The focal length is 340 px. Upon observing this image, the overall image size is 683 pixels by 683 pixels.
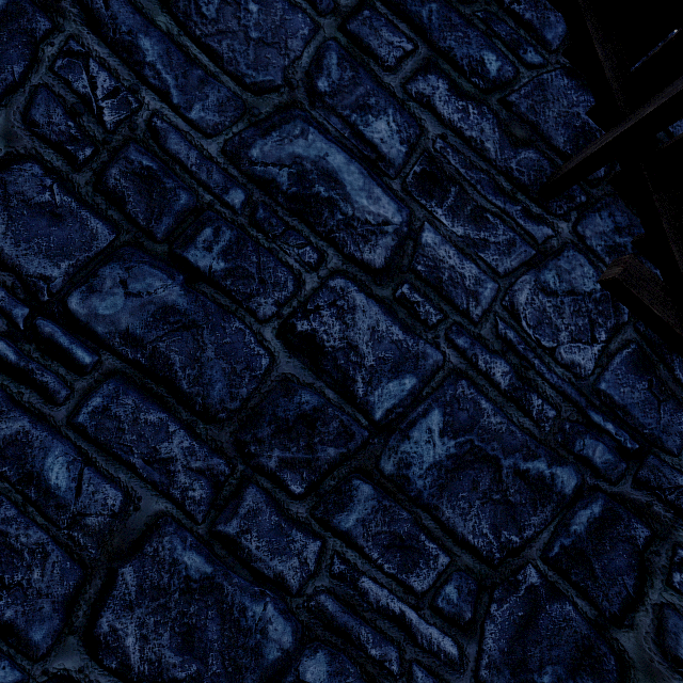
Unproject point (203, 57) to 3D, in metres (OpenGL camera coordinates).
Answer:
(-0.83, 1.71, -2.05)

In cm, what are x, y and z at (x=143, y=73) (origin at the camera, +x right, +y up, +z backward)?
(-117, 159, -202)

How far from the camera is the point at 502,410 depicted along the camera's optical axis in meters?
2.15

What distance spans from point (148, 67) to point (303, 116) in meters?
0.94

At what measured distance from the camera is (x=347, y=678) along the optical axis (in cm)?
200

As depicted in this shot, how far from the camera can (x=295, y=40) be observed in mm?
2111

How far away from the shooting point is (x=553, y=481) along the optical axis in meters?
2.16

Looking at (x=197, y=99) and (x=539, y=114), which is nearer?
(x=197, y=99)

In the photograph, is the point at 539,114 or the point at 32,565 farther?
the point at 539,114

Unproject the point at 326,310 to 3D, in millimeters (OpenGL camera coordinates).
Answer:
(-94, 190, -2066)

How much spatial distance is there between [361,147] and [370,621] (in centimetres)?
286

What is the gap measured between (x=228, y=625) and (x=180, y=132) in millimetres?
2873

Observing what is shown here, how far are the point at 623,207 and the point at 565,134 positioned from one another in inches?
24.5

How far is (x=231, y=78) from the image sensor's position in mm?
2064

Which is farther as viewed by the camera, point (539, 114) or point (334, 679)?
point (539, 114)

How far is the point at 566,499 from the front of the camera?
2.16 meters

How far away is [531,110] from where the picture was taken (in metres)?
2.25

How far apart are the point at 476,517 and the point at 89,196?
298cm

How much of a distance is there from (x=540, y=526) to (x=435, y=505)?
27.3 inches

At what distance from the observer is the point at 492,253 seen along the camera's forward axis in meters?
2.18

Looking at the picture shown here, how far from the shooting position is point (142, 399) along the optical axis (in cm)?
195
